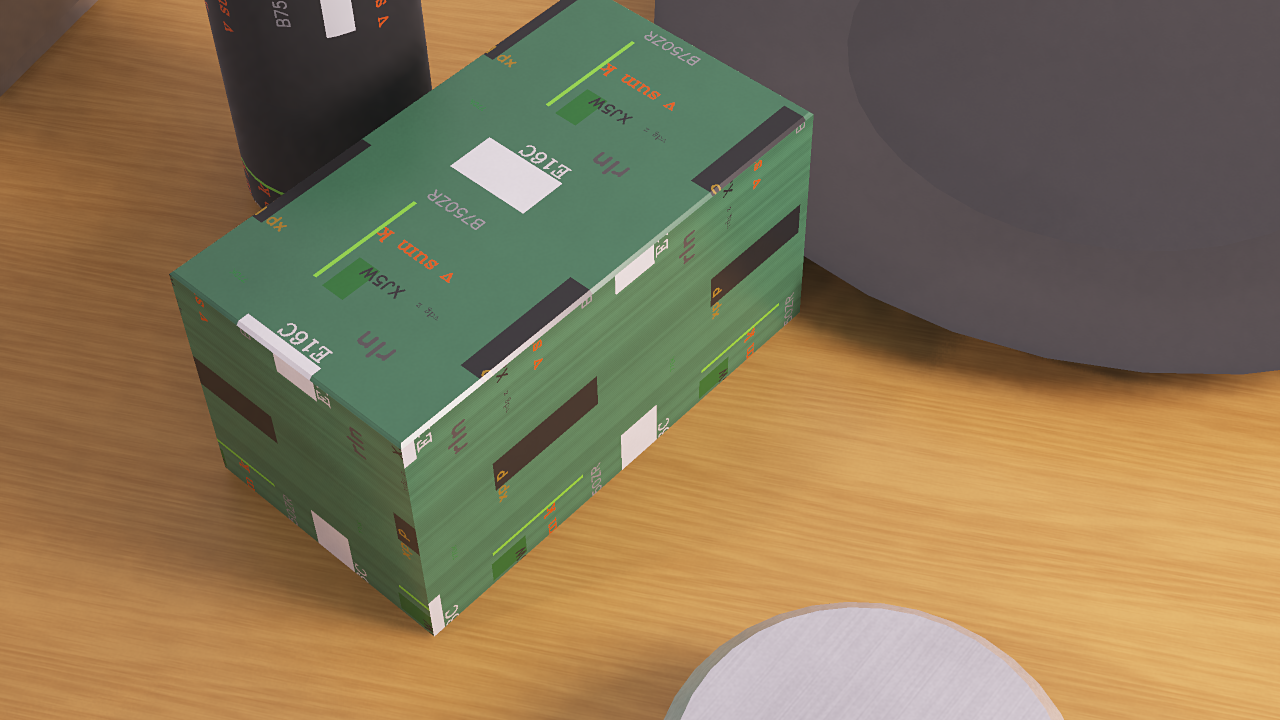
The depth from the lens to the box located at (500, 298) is 41.0 centimeters.
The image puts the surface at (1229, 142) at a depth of 53.3 centimeters.
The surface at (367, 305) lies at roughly 40.9 centimeters from the camera.
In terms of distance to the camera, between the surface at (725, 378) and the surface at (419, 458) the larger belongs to the surface at (725, 378).
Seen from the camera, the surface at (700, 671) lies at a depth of 39.3 centimeters.
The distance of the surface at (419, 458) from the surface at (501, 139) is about 8.7 centimeters.
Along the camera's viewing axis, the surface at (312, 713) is 42.5 centimeters out.
